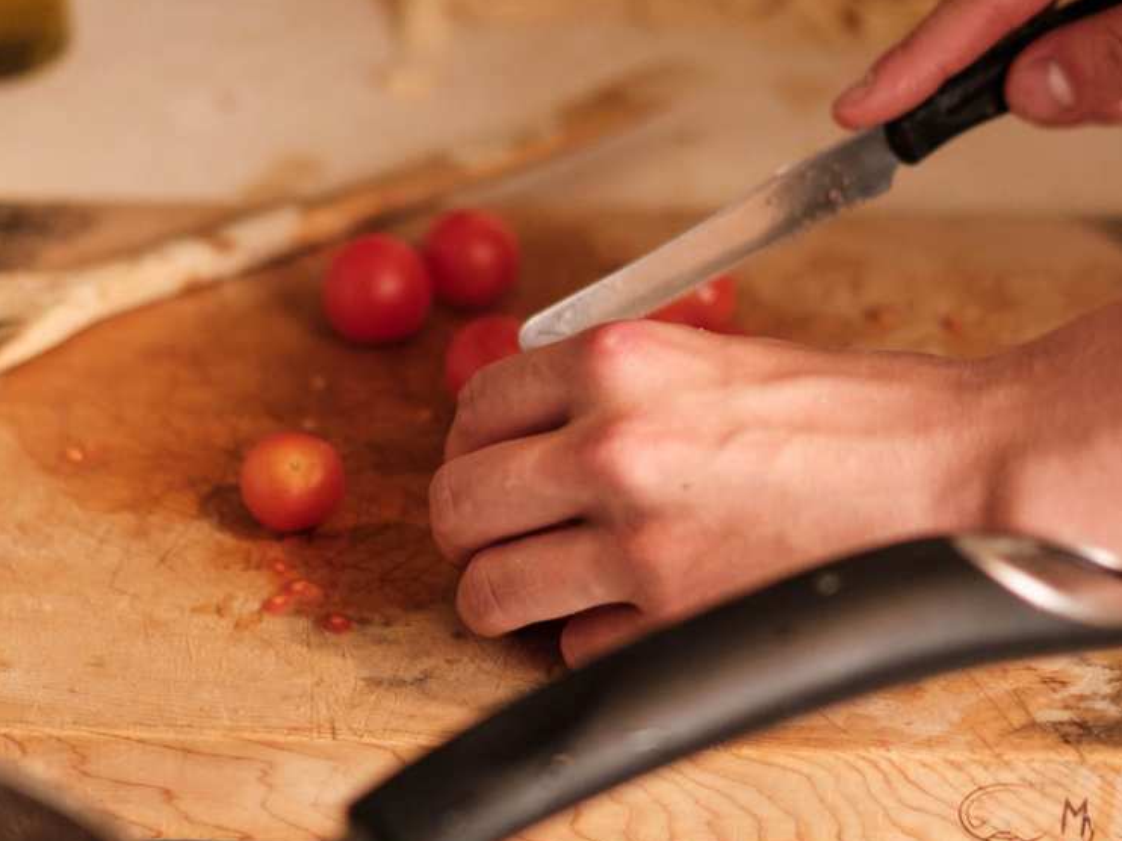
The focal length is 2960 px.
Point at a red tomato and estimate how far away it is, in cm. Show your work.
Position in the image: (291, 481)
Edge pixels: (238, 487), (344, 474)
Apparent size = sqrt((344 - 238)^2 + (487 - 474)^2) = 107 px
True size ≈ 2.6 cm
Depth = focal length * true size / apparent size = 2960 * 2.6 / 107 = 71.9 cm
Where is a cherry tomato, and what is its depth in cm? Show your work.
Position in the image: (375, 289)
Edge pixels: (348, 242), (406, 339)
Apparent size = sqrt((406 - 348)^2 + (339 - 242)^2) = 113 px
True size ≈ 3.0 cm
Depth = focal length * true size / apparent size = 2960 * 3.0 / 113 = 78.6 cm
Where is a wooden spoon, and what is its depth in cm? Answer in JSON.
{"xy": [73, 303], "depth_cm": 78.8}
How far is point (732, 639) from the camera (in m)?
0.550
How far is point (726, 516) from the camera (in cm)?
64.3
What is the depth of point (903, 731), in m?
0.661
